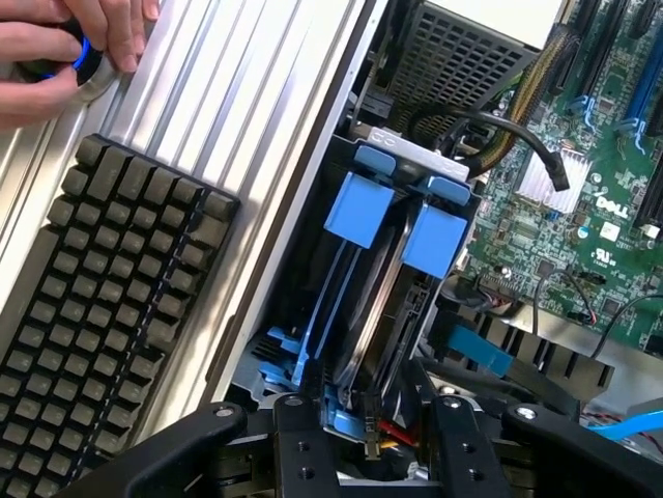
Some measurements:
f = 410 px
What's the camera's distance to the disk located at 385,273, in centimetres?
17.5cm.
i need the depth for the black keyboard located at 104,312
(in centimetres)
28.4cm.
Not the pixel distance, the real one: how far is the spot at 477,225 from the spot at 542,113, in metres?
0.097m.
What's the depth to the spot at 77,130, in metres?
0.320m.
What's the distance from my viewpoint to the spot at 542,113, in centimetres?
30.2cm.
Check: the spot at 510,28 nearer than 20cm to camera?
Yes.
